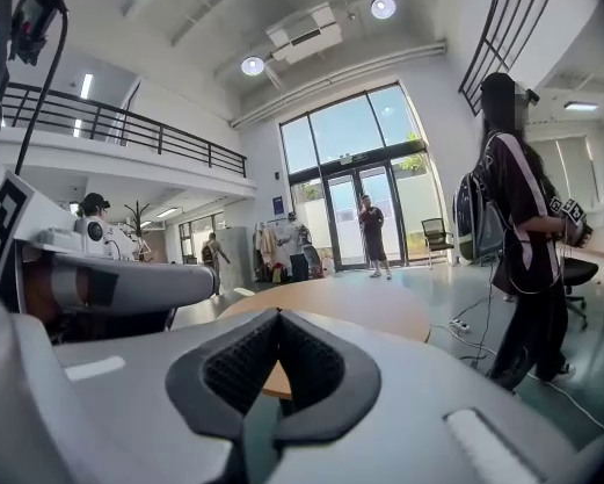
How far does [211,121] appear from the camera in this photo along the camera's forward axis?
366.1 centimetres

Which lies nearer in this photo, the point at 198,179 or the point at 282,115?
the point at 198,179

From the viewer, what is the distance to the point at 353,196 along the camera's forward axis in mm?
4135

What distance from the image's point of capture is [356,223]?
4.187m

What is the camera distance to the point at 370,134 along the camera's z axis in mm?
3698

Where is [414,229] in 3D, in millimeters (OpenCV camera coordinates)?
(2540, -238, 3650)

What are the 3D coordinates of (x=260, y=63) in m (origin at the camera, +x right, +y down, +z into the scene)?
(-0.821, -3.918, 2.629)

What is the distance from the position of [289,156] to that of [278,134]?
0.711 m

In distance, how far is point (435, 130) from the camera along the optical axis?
2896mm

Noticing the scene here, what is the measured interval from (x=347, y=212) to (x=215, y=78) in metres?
5.307

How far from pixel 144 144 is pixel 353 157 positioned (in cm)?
453.4

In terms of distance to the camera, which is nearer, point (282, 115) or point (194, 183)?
point (194, 183)

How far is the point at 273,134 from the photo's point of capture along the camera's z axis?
14.208 ft

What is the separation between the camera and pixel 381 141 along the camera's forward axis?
11.862 ft

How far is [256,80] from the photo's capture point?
3778mm

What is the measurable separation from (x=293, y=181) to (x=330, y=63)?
134.57 inches

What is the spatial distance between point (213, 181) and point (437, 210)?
4.979m

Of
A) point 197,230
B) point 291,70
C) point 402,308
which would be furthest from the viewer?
point 197,230

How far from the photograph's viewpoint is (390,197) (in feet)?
12.435

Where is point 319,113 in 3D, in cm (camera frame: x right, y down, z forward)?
(55.9, -351.4, 407.9)

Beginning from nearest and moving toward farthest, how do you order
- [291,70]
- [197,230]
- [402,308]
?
[402,308] < [291,70] < [197,230]

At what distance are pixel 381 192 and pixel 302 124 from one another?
9.313 feet

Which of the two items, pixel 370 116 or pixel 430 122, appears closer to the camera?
pixel 430 122
